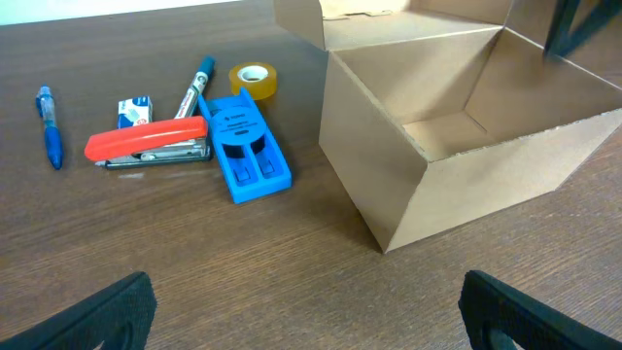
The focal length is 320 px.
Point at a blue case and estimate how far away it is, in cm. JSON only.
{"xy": [251, 159], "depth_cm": 27.7}
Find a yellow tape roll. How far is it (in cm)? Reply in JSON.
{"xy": [254, 76], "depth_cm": 37.3}
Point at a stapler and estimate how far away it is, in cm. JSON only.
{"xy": [169, 141], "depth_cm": 27.4}
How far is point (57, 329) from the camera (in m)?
0.06
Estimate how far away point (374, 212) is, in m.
0.25
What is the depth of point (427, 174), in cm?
17.6
